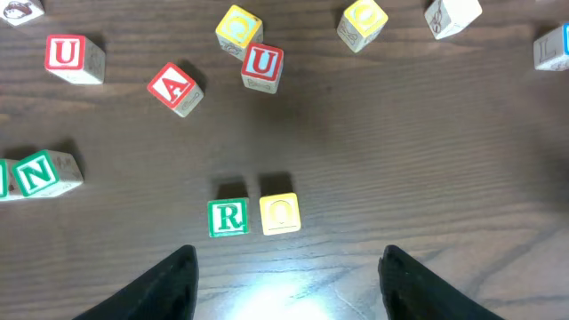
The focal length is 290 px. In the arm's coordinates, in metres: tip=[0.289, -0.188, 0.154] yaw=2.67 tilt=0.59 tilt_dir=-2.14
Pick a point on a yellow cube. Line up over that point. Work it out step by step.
Yellow cube: at (279, 205)
Going straight down, the gripper lands at: (273, 225)
Error right in the image ≈ 0.004 m
Error up in the image ≈ 0.016 m
Image right, in the arm's axes = (cos(yaw), sin(yaw)) = (cos(2.67), sin(2.67)) = (-0.891, 0.454)
Image up, in the arm's axes = (-sin(yaw), cos(yaw)) = (-0.454, -0.891)
Move = error right * image right + error up * image up = 0.004 * (-0.891, 0.454) + 0.016 * (-0.454, -0.891) = (-0.011, -0.012) m
Target = tip + move = (0.289, -0.188) + (-0.011, -0.012) = (0.278, -0.200) m
Distance to move = sqrt((-0.011)^2 + (-0.012)^2) = 0.016 m
Lined up already (within 0.02 m)? 0.016 < 0.02, so yes
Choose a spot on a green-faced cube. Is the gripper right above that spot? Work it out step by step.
Green-faced cube: at (226, 210)
Going straight down, the gripper lands at: (273, 225)
Error right in the image ≈ -0.038 m
Error up in the image ≈ 0.012 m
Image right, in the arm's axes = (cos(yaw), sin(yaw)) = (cos(2.67), sin(2.67)) = (-0.891, 0.454)
Image up, in the arm's axes = (-sin(yaw), cos(yaw)) = (-0.454, -0.891)
Move = error right * image right + error up * image up = -0.038 * (-0.891, 0.454) + 0.012 * (-0.454, -0.891) = (0.028, -0.028) m
Target = tip + move = (0.289, -0.188) + (0.028, -0.028) = (0.317, -0.216) m
Distance to move = sqrt(0.028^2 + (-0.028)^2) = 0.040 m
Lined up (within 0.02 m)? 0.040 >= 0.02, so no
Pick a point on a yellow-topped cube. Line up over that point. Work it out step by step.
Yellow-topped cube: at (364, 18)
Going straight down, the gripper lands at: (273, 225)
Error right in the image ≈ 0.074 m
Error up in the image ≈ 0.176 m
Image right, in the arm's axes = (cos(yaw), sin(yaw)) = (cos(2.67), sin(2.67)) = (-0.891, 0.454)
Image up, in the arm's axes = (-sin(yaw), cos(yaw)) = (-0.454, -0.891)
Move = error right * image right + error up * image up = 0.074 * (-0.891, 0.454) + 0.176 * (-0.454, -0.891) = (-0.146, -0.123) m
Target = tip + move = (0.289, -0.188) + (-0.146, -0.123) = (0.143, -0.311) m
Distance to move = sqrt((-0.146)^2 + (-0.123)^2) = 0.191 m
Lined up already (within 0.02 m)? 0.191 >= 0.02, so no
